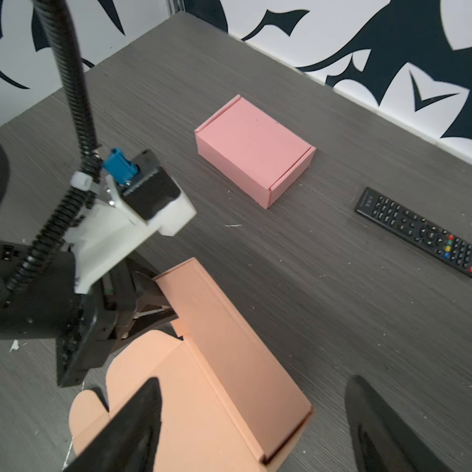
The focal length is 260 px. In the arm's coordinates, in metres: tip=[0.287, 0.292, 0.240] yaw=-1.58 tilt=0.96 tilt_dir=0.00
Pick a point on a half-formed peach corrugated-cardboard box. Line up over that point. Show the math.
Half-formed peach corrugated-cardboard box: pixel (253, 405)
Going straight down, the gripper lands at: (256, 389)
Offset right in the picture ~ -0.001 m
Offset up in the picture ~ -0.009 m
Picture right, in the arm's axes = (cos(yaw), sin(yaw)) = (cos(-1.58), sin(-1.58)) = (-0.009, -1.000)
Picture up, in the arm's axes = (-sin(yaw), cos(yaw)) = (1.000, -0.009)
Move = offset right * picture right + offset up * picture up = -0.001 * (-0.009, -1.000) + (-0.009) * (1.000, -0.009) = (-0.009, 0.001) m
Goal = tip + move = (0.287, 0.292) + (-0.009, 0.001) = (0.278, 0.293) m
Length of the move = sqrt((-0.009)**2 + 0.001**2) = 0.009 m
Lined up to begin with (within 0.02 m)? 0.009 < 0.02, so yes
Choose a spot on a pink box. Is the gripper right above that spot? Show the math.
Pink box: pixel (246, 143)
Going straight down, the gripper lands at: (256, 389)
Offset right in the picture ~ -0.013 m
Offset up in the picture ~ 0.302 m
Picture right, in the arm's axes = (cos(yaw), sin(yaw)) = (cos(-1.58), sin(-1.58)) = (-0.009, -1.000)
Picture up, in the arm's axes = (-sin(yaw), cos(yaw)) = (1.000, -0.009)
Move = offset right * picture right + offset up * picture up = -0.013 * (-0.009, -1.000) + 0.302 * (1.000, -0.009) = (0.302, 0.010) m
Goal = tip + move = (0.287, 0.292) + (0.302, 0.010) = (0.589, 0.302) m
Length of the move = sqrt(0.302**2 + 0.010**2) = 0.302 m
Lined up (within 0.02 m)? 0.302 >= 0.02, so no
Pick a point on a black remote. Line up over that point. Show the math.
Black remote: pixel (379, 209)
Going straight down, the gripper lands at: (256, 389)
Offset right in the picture ~ 0.176 m
Offset up in the picture ~ 0.210 m
Picture right, in the arm's axes = (cos(yaw), sin(yaw)) = (cos(-1.58), sin(-1.58)) = (-0.009, -1.000)
Picture up, in the arm's axes = (-sin(yaw), cos(yaw)) = (1.000, -0.009)
Move = offset right * picture right + offset up * picture up = 0.176 * (-0.009, -1.000) + 0.210 * (1.000, -0.009) = (0.208, -0.178) m
Goal = tip + move = (0.287, 0.292) + (0.208, -0.178) = (0.495, 0.114) m
Length of the move = sqrt(0.208**2 + (-0.178)**2) = 0.274 m
Lined up to begin with (within 0.02 m)? 0.274 >= 0.02, so no
